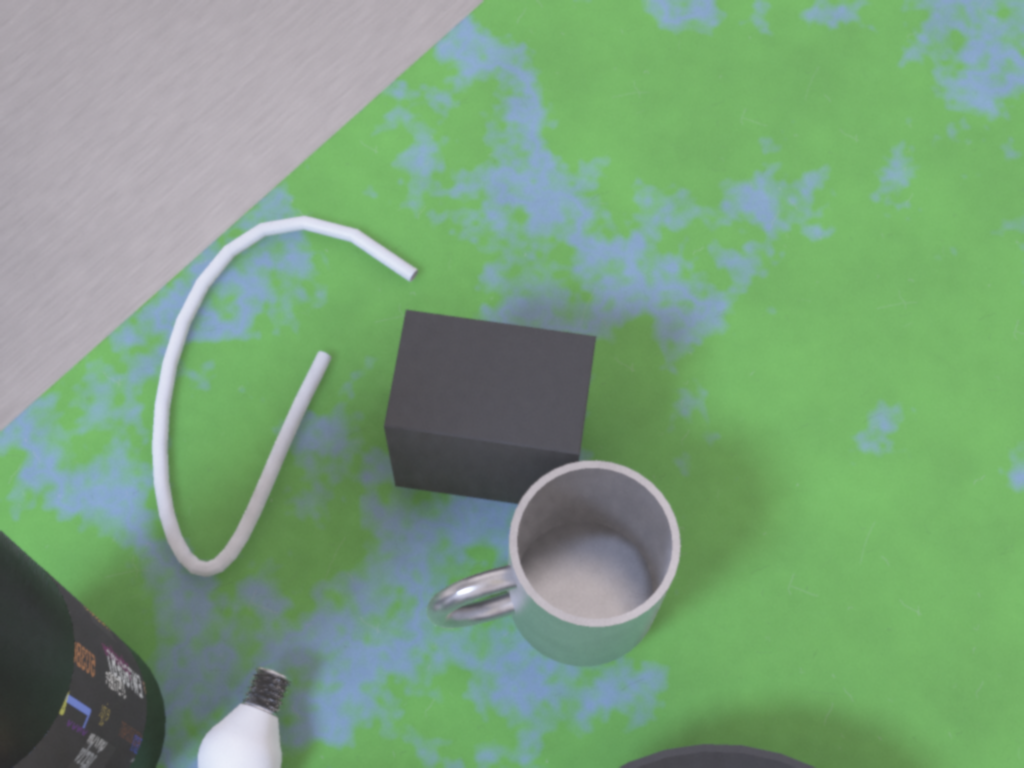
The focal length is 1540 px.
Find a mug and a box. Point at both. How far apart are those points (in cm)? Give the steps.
Mug: pixel (577, 566), depth ≈ 68.2 cm
Box: pixel (485, 405), depth ≈ 62.4 cm
Difference across the image ≈ 8.3 cm
Depth difference = 68.2 - 62.4 = 5.8 cm
Distance = √(difference across the image² + depth difference²) = √(8.3² + 5.8²) = 10.1 cm
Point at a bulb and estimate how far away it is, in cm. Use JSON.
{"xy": [249, 728], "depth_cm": 62.9}
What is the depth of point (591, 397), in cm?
71.5
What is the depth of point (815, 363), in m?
0.723
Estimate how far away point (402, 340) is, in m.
0.634
